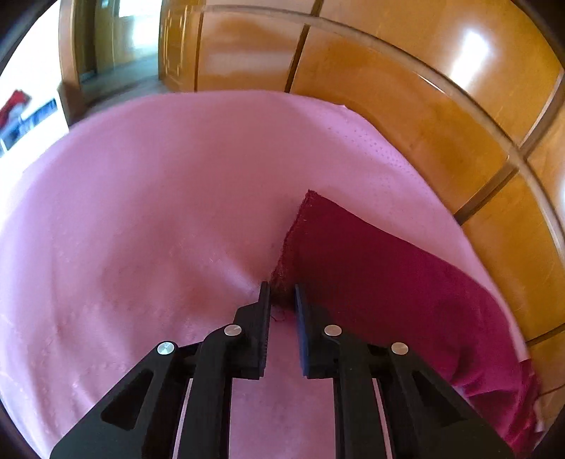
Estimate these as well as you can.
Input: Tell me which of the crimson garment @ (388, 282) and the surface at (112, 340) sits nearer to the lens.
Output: It looks like the surface at (112, 340) is nearer.
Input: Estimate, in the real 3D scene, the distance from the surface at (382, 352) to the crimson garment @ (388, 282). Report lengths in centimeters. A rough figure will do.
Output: Looks like 9 cm.
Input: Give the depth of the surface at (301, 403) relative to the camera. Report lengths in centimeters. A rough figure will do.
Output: About 10 cm.
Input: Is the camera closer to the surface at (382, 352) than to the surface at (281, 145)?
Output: Yes
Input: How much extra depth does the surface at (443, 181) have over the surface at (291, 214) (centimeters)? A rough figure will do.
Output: 10 cm more distance.
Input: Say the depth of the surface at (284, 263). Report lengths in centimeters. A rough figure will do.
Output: Close to 13 cm.
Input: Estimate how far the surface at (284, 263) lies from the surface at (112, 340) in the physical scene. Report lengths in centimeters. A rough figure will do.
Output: Approximately 11 cm.
